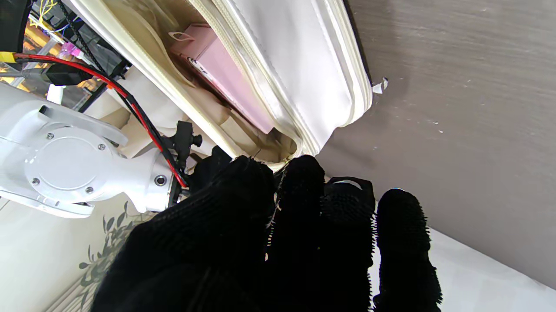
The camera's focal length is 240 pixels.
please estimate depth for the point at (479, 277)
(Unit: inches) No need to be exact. Roughly 18 in from the viewpoint.
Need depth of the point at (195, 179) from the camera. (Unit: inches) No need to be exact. 12 in, roughly.
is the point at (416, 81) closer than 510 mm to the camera yes
